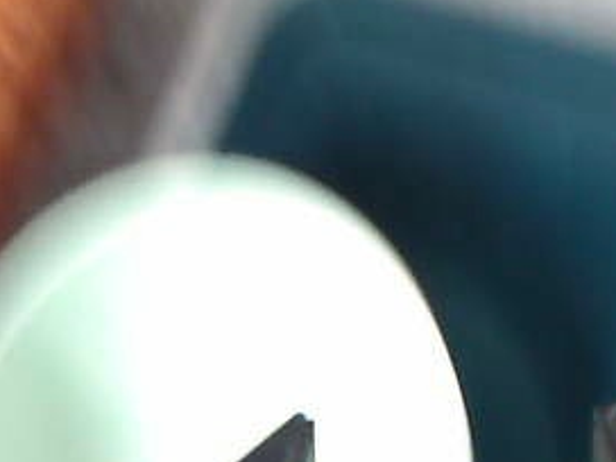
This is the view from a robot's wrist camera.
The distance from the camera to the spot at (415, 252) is 27.4 centimeters.
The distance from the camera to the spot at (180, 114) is 31.4 centimeters.
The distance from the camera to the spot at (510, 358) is 25.8 centimeters.
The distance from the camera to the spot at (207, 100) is 31.0 centimeters.
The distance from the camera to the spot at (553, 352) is 25.4 centimeters.
